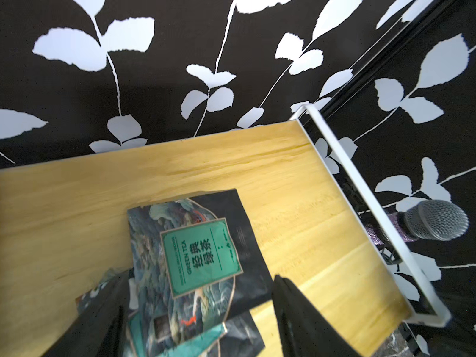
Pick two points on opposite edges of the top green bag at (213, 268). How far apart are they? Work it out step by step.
Real size: about 8.7 cm
Endpoints: (136, 283), (263, 260)
Size in pixels = sqrt((263 - 136)^2 + (283 - 260)^2) = 129 px
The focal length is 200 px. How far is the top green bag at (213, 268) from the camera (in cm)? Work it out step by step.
Distance from the camera = focal length * real size / size in pixels = 200 * 8.7 / 129 = 13.5 cm
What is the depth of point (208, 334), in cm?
11.6
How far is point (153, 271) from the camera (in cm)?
11.9
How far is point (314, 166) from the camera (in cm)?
21.2
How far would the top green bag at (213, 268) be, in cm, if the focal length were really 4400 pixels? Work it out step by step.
Distance from the camera = focal length * real size / size in pixels = 4400 * 8.7 / 129 = 296.7 cm
